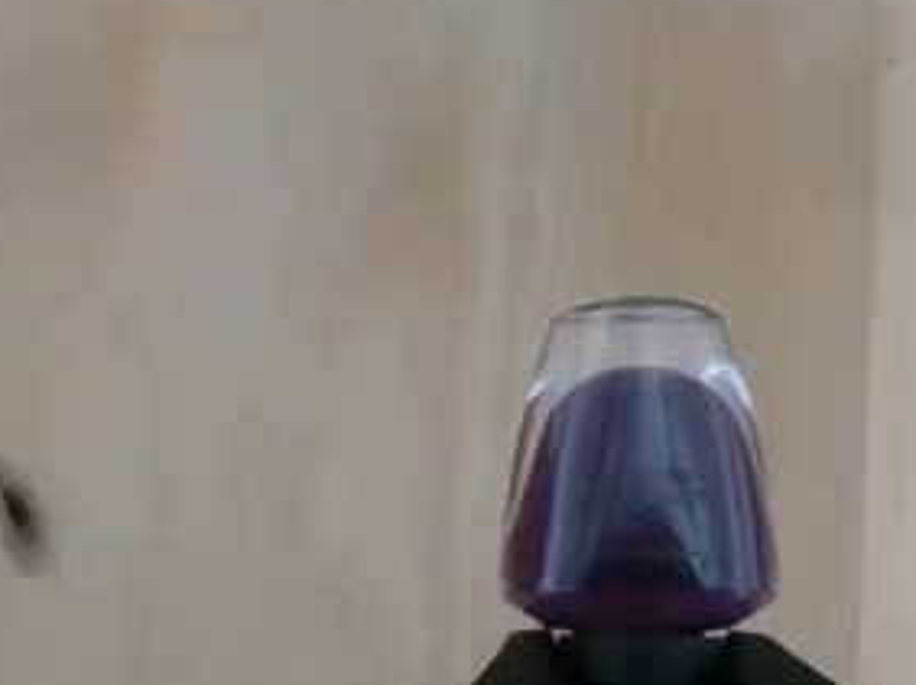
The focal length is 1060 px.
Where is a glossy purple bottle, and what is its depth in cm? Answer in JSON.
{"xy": [641, 547], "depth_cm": 8.9}
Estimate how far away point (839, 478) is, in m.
0.172
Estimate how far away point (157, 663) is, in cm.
16.1
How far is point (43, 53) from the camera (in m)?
0.193
